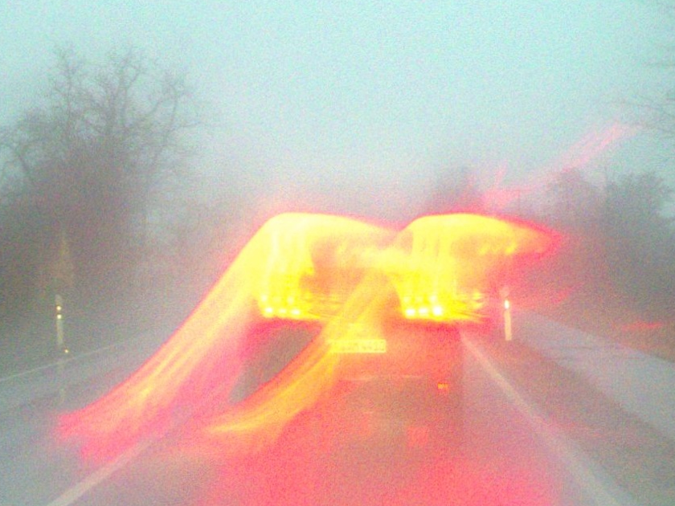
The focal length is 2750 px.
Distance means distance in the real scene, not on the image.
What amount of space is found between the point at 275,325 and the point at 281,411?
2.13ft

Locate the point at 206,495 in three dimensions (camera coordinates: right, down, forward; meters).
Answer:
(-0.98, 1.82, 20.74)

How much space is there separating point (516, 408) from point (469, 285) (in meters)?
1.00

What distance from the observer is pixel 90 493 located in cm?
1782

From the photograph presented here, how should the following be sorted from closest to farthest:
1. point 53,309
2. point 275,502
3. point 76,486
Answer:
1. point 76,486
2. point 275,502
3. point 53,309

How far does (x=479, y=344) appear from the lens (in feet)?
68.2

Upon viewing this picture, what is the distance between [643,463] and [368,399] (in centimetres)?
233

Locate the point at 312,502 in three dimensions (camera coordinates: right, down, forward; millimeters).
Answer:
(-188, 1858, 20662)

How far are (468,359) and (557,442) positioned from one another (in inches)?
36.7

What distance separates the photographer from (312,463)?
2074 cm

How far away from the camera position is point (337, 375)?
2067 cm

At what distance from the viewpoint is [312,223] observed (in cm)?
2084

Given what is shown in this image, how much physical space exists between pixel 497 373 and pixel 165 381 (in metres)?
2.51

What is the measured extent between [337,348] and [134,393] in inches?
61.6

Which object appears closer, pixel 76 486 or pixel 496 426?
pixel 76 486

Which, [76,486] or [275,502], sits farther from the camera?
[275,502]

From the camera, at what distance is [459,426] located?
816 inches

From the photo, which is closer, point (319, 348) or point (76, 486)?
point (76, 486)

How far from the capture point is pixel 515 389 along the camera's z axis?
20705 millimetres

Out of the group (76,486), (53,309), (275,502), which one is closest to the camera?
(76,486)

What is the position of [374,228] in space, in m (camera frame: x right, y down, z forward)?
(0.28, -0.18, 20.65)

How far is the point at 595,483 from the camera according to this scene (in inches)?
752

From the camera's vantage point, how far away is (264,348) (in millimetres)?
20862
